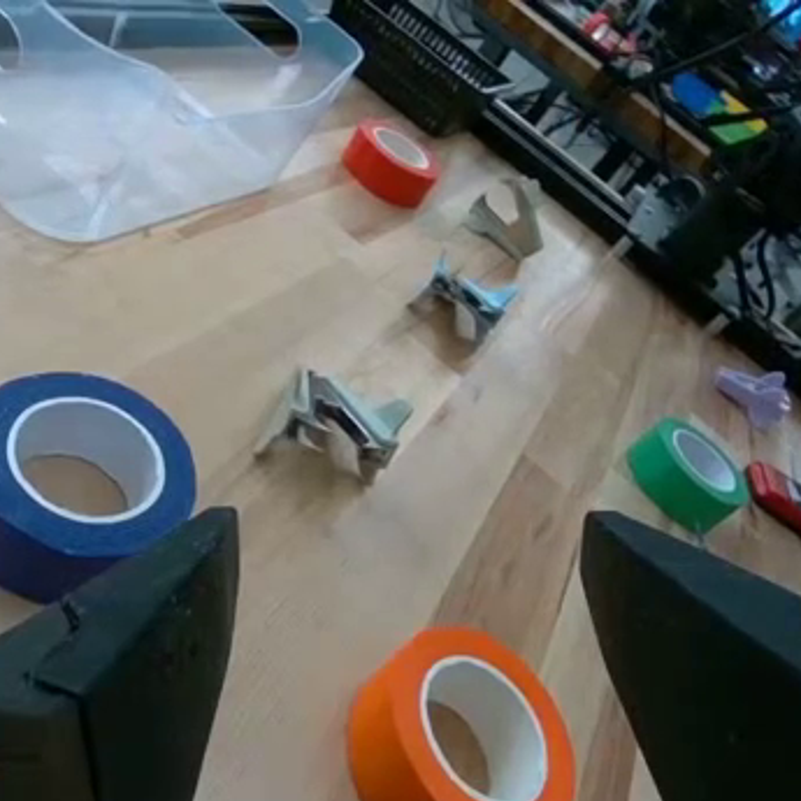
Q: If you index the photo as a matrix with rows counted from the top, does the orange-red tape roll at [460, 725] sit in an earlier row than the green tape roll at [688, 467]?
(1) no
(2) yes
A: (1) no
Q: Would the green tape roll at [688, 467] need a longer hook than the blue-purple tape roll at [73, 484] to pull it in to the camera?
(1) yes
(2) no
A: (1) yes
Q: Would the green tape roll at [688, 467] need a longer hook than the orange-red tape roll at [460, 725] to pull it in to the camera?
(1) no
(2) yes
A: (2) yes
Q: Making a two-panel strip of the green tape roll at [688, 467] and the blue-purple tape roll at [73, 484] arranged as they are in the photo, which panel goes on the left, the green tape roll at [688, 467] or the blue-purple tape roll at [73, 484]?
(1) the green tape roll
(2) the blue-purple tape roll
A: (2) the blue-purple tape roll
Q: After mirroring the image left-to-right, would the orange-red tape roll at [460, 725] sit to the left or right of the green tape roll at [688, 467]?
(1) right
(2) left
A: (1) right
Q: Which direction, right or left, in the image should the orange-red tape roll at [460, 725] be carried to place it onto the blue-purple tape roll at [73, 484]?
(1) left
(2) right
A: (1) left
